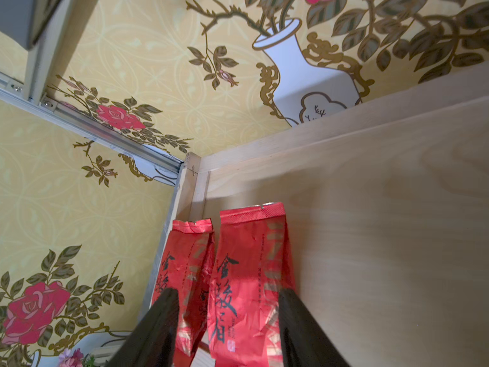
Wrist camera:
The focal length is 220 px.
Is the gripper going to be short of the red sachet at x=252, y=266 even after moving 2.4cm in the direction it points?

yep

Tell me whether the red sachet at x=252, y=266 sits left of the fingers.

nope

